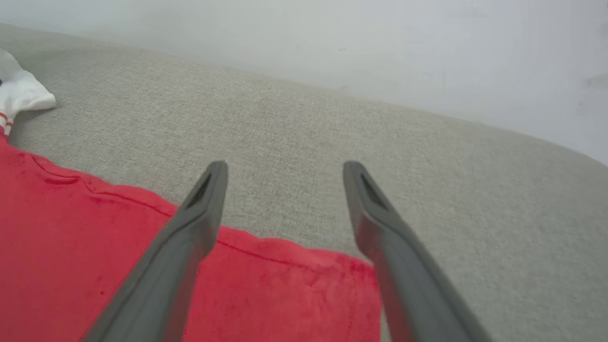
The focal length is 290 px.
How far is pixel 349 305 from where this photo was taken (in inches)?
6.29

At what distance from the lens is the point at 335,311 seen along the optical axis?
159 millimetres

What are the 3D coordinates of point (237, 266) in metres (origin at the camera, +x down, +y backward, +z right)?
(0.053, -0.164, -0.037)

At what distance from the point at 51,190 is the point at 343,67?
419 mm

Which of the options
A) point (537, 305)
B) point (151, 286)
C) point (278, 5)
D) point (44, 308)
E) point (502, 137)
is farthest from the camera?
point (278, 5)

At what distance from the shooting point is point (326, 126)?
0.904 feet

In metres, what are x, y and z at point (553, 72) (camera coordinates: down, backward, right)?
(-0.139, -0.419, 0.353)

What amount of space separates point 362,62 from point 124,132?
1.205 ft

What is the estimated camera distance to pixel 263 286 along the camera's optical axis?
160 millimetres

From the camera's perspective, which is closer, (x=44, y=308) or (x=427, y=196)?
(x=44, y=308)

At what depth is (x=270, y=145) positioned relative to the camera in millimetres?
240

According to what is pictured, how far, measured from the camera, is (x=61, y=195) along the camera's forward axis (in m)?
0.175

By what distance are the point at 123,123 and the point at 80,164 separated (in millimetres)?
51

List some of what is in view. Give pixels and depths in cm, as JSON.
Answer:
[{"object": "pale wall", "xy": [378, 13], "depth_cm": 41.2}]

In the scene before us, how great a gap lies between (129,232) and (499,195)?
0.273 m

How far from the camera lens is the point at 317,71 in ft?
1.600

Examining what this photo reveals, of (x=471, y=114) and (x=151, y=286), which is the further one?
(x=471, y=114)

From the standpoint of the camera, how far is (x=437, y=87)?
0.468 metres
